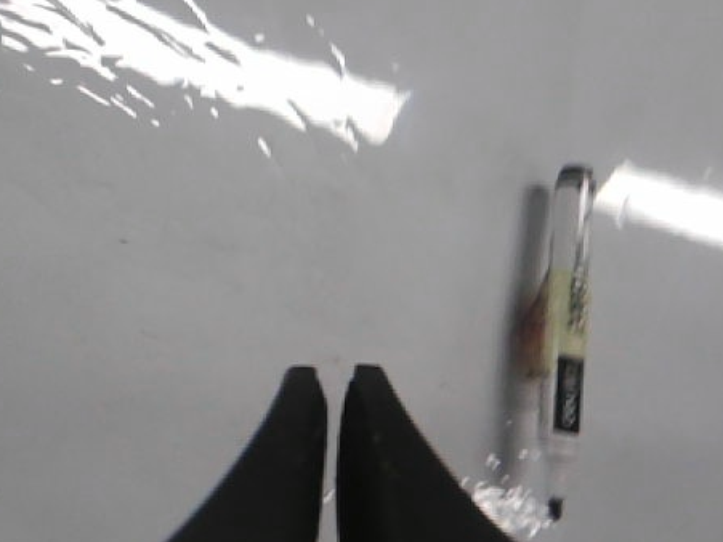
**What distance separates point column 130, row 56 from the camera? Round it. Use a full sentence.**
The camera sees point column 130, row 56 at a depth of 0.23 m.

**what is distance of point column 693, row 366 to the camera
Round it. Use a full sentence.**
Seen from the camera, point column 693, row 366 lies at a depth of 0.36 m.

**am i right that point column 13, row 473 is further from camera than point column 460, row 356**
Nope.

